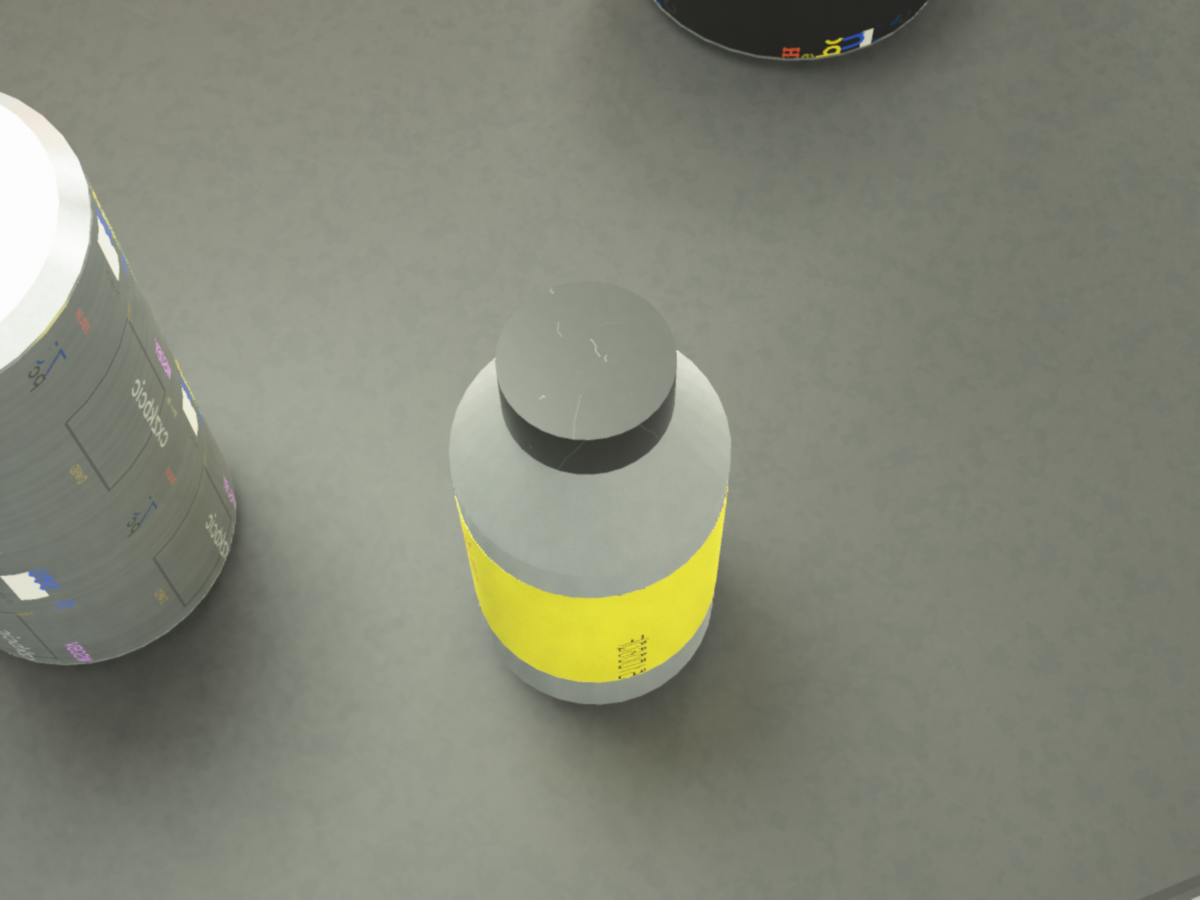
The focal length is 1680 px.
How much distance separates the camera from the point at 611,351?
0.277 meters

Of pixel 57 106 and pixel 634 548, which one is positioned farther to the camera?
pixel 57 106

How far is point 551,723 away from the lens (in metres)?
0.357

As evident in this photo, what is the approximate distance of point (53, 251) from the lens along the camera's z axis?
26.7cm

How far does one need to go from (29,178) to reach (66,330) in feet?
0.085

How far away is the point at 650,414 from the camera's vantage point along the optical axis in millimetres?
271

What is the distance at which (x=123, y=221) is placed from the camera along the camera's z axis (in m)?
0.415

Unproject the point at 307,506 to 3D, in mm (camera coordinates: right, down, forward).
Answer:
(-66, 13, 380)

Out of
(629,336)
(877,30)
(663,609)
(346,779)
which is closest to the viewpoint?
(629,336)

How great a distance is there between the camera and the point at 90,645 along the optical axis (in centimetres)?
35.2

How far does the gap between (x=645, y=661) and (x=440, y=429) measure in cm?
8.2

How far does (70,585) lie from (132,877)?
6.4 cm

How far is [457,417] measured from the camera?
0.306 metres

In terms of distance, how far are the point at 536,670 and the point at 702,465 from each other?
0.246 ft

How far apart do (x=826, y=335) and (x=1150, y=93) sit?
112 mm

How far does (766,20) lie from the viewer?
417 millimetres

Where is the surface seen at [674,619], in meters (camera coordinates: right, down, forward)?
(0.015, 0.033, 0.328)

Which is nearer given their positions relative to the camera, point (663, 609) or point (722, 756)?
point (663, 609)

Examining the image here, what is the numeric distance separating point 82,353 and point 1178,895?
9.40 inches

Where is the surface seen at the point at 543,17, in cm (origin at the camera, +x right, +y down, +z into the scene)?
(-1.5, -11.4, 44.2)

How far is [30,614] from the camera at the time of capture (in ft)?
1.092

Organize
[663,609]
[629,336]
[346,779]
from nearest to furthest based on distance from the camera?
[629,336] → [663,609] → [346,779]
